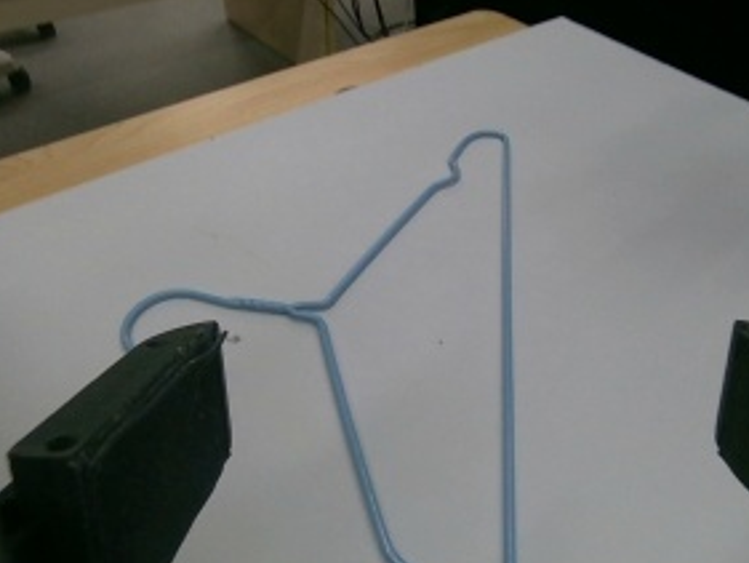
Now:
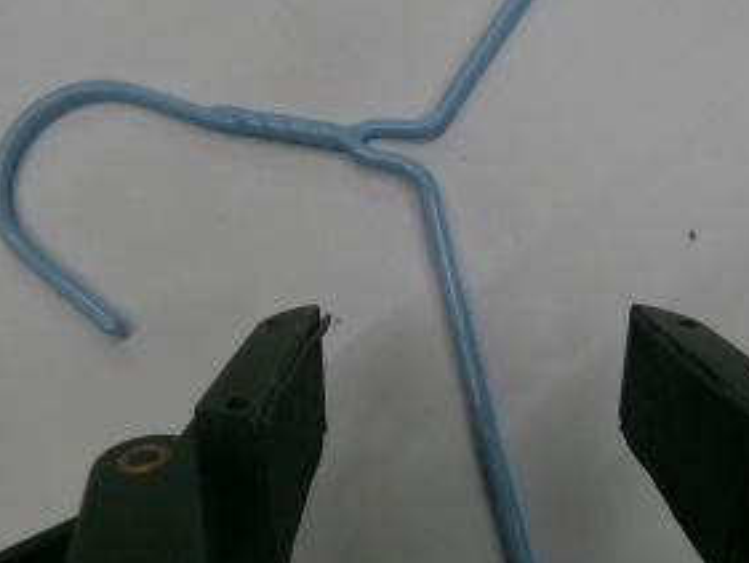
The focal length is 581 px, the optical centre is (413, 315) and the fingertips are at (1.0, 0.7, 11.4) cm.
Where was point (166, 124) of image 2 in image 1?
[205, 305]
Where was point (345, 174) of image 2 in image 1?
[286, 324]
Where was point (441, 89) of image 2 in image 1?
[333, 286]
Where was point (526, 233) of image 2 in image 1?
[368, 346]
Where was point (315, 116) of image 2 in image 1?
[275, 299]
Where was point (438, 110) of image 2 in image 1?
[331, 295]
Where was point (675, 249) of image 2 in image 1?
[433, 349]
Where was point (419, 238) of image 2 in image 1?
[319, 348]
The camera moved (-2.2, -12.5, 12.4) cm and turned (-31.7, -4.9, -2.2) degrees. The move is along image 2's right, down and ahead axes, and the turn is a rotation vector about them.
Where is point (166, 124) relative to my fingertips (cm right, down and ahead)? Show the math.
In image 1: (205, 305)
Lens distortion: small
Without the rotation = (205, 305) rotated by (31.7, 4.9, 2.2) degrees = (235, -61)
Shift in y = -61 - 124 = -185 px
Pixels from centre = -61 - 315 = -376 px
Depth = (focal length × move down - pixels from centre × move ahead) / shift = (581 × (-12.5) - (-376) × 12.4) / (-185) = (-7262.5 - (-4662.4)) / (-185) = -2600.1 / (-185) = 14.1 cm
Right of the camera = (x - centre x) × depth / focal length = (166 - 413) × 14.1 / 581 = -6.0 cm
Down from the camera = (y - centre y) × depth / focal length = (124 - 315) × 14.1 / 581 = -4.6 cm
Offset = (right, down, depth) - fingertips = (-6.0, -4.6, 14.1) - (1.0, 0.7, 11.4) = (-7.0, -5.3, 2.7) cm
Between the fingers? no
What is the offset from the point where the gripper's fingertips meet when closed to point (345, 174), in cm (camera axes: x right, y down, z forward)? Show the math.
In image 1: (286, 324)
Lens distortion: small
Without the rotation = (286, 324) rotated by (31.7, 4.9, 2.2) degrees = (329, -34)
Shift in y = -34 - 174 = -208 px
Pixels from centre = -34 - 315 = -349 px
Depth = (focal length × move down - pixels from centre × move ahead) / shift = (581 × (-12.5) - (-349) × 12.4) / (-208) = (-7262.5 - (-4327.6)) / (-208) = -2934.9 / (-208) = 14.1 cm
Right of the camera = (x - centre x) × depth / focal length = (345 - 413) × 14.1 / 581 = -1.7 cm
Down from the camera = (y - centre y) × depth / focal length = (174 - 315) × 14.1 / 581 = -3.4 cm
Offset = (right, down, depth) - fingertips = (-1.7, -3.4, 14.1) - (1.0, 0.7, 11.4) = (-2.7, -4.1, 2.7) cm
Between the fingers? no
